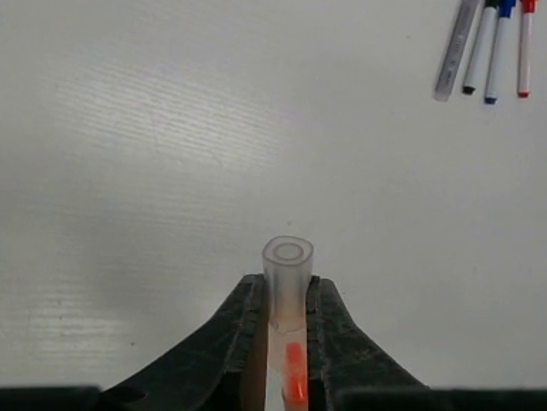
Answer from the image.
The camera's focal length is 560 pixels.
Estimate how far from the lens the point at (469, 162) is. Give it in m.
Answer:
roughly 0.468 metres
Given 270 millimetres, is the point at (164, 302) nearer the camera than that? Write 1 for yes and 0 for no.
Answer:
0
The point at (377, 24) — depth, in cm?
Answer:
roughly 39.3 centimetres
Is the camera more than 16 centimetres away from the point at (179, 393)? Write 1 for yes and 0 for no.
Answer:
0
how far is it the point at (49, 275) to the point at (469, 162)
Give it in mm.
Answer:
roughly 340 millimetres
